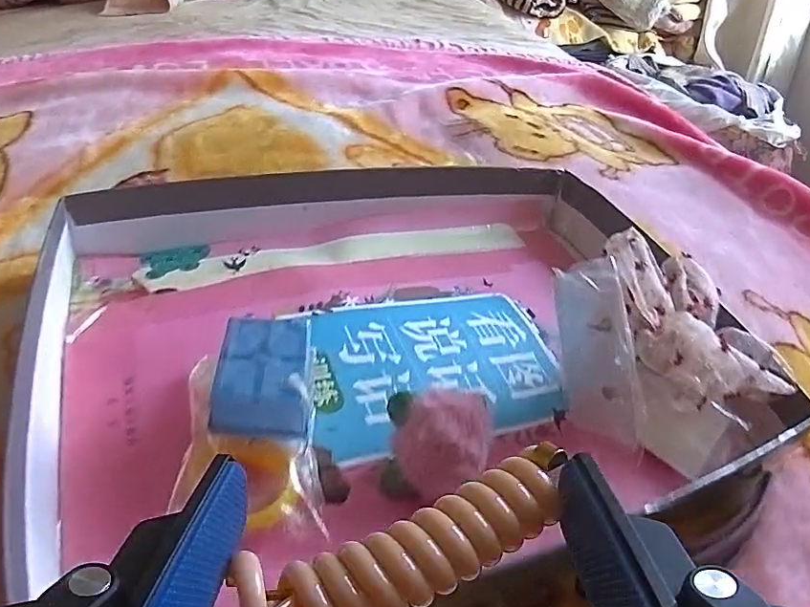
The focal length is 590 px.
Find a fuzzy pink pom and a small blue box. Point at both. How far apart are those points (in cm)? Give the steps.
Fuzzy pink pom: pixel (445, 436), depth ≈ 18.2 cm
Small blue box: pixel (258, 397), depth ≈ 17.2 cm
Difference across the image ≈ 5.8 cm
Depth difference = 18.2 − 17.2 = 1.0 cm
Straight-line distance = √(difference across the image² + depth difference²) = √(5.8² + 1.0²) = 5.9 cm
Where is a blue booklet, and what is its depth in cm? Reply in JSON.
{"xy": [482, 345], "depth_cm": 26.5}
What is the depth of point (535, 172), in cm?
35.4
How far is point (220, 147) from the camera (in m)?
0.399
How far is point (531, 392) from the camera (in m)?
0.249
